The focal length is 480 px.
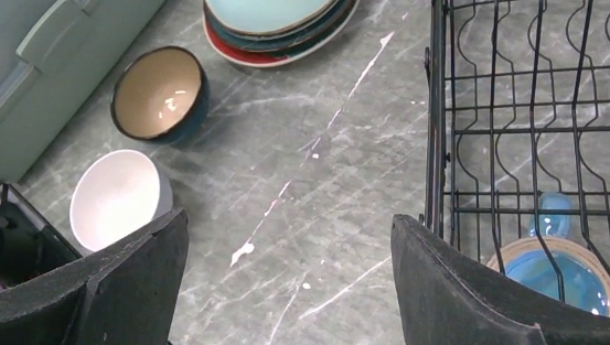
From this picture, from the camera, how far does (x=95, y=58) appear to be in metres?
0.645

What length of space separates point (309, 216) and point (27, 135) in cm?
39.7

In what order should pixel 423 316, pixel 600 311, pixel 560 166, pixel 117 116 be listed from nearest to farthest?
1. pixel 423 316
2. pixel 600 311
3. pixel 560 166
4. pixel 117 116

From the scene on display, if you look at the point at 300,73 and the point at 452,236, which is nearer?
the point at 452,236

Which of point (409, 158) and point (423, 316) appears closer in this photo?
point (423, 316)

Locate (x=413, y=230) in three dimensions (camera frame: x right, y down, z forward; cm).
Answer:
(2.8, 1.5, 12.2)

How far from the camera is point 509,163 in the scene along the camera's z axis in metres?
0.469

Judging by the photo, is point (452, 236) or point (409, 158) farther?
point (409, 158)

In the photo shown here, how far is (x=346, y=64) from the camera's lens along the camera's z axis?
567mm

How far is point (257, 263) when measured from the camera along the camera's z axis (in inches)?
20.25

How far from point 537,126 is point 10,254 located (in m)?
0.590

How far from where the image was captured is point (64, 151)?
2.169 ft

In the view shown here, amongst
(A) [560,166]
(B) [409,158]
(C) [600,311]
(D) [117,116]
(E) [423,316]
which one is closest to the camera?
(E) [423,316]

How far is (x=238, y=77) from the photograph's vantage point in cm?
61.1

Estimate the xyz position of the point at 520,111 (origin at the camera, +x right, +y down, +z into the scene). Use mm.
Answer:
(216, -61, 477)

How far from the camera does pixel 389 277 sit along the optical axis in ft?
1.532

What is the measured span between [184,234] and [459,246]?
360 millimetres

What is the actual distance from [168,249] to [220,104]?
492mm

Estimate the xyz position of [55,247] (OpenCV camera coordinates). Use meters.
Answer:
(-0.316, 0.095, 0.606)

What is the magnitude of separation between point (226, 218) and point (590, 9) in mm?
428

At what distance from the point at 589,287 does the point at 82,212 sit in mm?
490

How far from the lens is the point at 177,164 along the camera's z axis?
0.593 m

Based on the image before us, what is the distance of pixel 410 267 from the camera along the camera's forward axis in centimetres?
11.9
